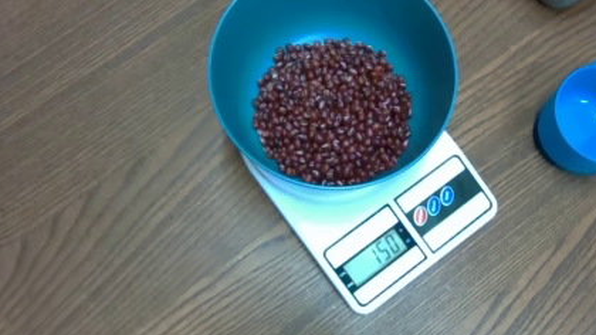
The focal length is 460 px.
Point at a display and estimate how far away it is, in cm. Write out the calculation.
Pixel: (388, 247)
Edge pixels: (350, 276), (400, 238)
Size in pixels = √((400 − 350)² + (276 − 238)²) = 63 px
Real size ≈ 5.1 cm
Distance from the camera = focal length × real size ÷ size in pixels = 460 × 5.1 ÷ 63 = 37.2 cm
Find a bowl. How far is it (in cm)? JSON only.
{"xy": [290, 10], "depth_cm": 34.7}
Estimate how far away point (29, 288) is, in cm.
36.8
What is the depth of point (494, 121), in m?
0.419
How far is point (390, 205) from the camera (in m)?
0.377
